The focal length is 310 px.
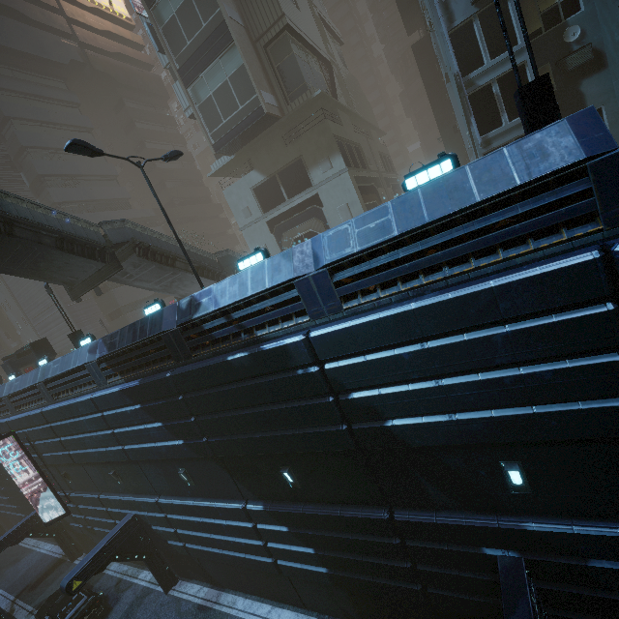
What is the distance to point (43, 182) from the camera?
1293 inches

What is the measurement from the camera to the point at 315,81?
26.6 meters

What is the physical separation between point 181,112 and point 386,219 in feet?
260

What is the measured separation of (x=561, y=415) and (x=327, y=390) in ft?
16.4

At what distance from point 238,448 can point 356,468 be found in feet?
13.8

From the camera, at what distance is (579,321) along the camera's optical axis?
5.43 metres

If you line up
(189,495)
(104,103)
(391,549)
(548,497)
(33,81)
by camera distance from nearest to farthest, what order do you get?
(548,497), (391,549), (189,495), (33,81), (104,103)

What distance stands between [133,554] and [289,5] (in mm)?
38586

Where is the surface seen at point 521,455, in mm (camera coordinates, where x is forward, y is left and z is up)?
(6941, -4761, -3265)

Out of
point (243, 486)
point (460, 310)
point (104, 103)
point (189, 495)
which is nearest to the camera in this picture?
point (460, 310)

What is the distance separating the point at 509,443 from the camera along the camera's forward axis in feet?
22.9

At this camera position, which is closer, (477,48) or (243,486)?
(243,486)

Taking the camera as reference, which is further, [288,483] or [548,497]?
[288,483]

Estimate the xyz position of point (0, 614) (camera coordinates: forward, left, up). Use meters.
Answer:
(19.88, 19.84, -19.60)

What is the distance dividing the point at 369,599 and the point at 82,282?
65.3ft

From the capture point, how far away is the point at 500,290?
18.9 ft

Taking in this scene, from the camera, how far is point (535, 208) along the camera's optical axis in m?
5.68

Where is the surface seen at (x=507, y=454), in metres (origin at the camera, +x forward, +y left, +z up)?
(7.07, -4.52, -3.30)

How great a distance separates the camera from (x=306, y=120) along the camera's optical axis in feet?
88.3

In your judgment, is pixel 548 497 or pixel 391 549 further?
pixel 391 549

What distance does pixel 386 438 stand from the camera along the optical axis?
8047mm

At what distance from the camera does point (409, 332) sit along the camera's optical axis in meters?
6.77

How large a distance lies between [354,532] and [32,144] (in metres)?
44.8
